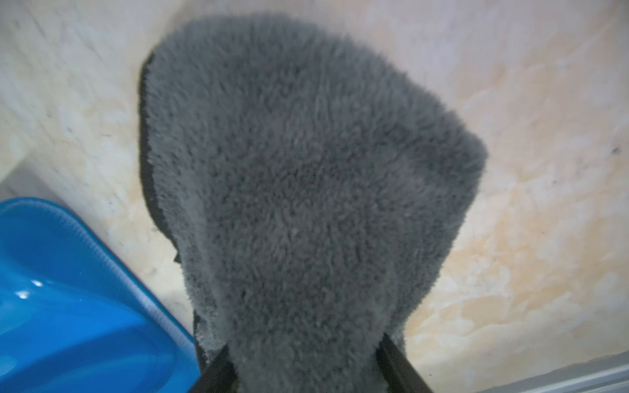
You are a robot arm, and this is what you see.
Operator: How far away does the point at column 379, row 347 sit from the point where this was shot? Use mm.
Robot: Roughly 80 mm.
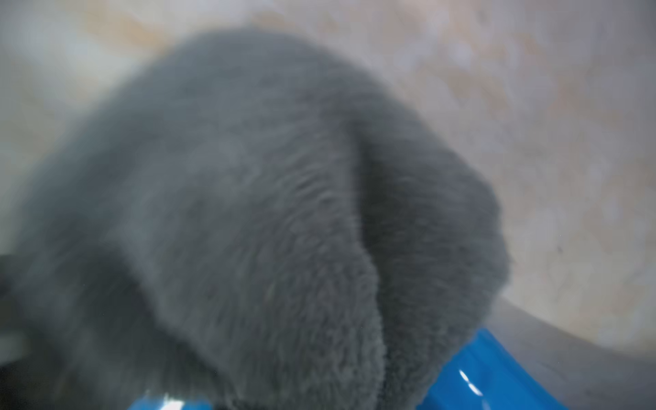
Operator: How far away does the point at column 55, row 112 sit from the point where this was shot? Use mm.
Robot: Roughly 90 mm.
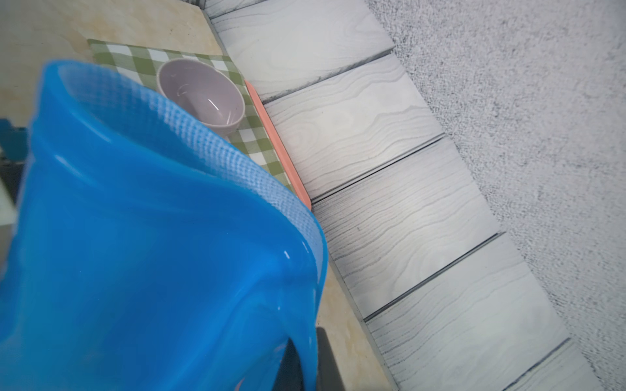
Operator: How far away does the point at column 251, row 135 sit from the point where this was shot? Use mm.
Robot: Roughly 383 mm.
